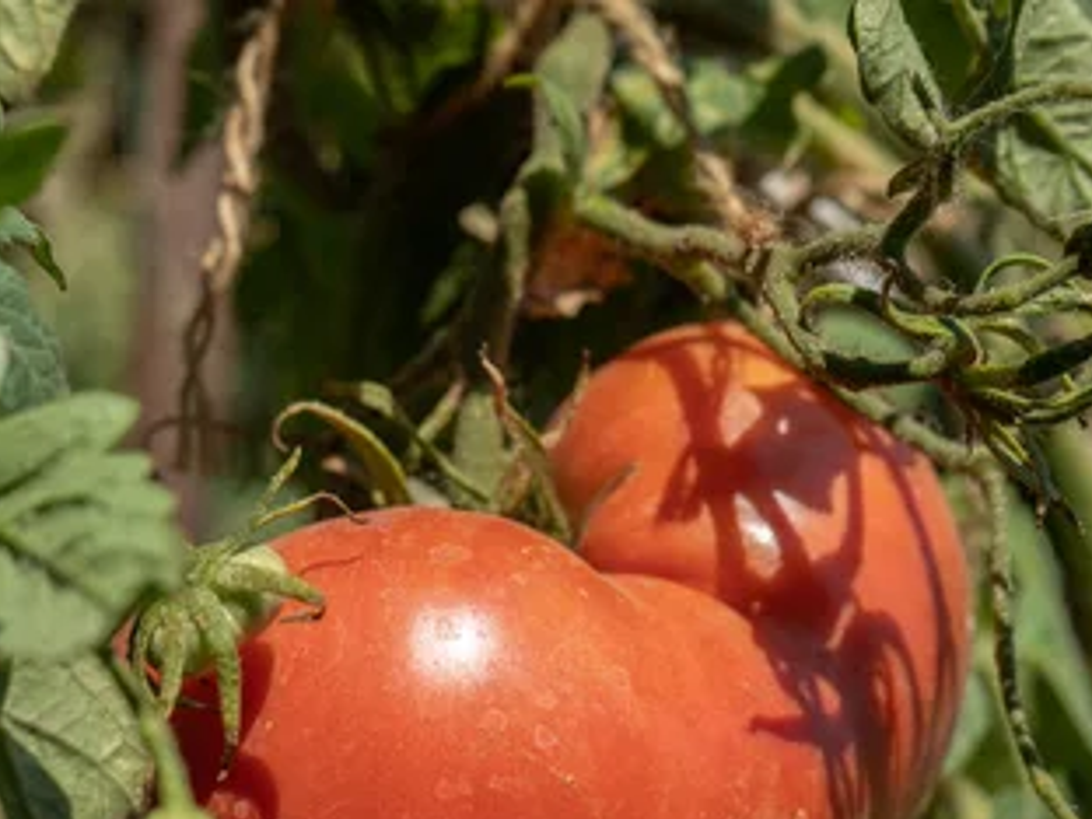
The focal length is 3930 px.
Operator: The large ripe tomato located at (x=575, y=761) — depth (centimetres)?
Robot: 46.0 centimetres
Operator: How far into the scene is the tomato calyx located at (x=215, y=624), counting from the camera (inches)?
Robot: 17.7 inches
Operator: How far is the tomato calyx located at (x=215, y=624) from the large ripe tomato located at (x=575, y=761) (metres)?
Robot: 0.045 metres
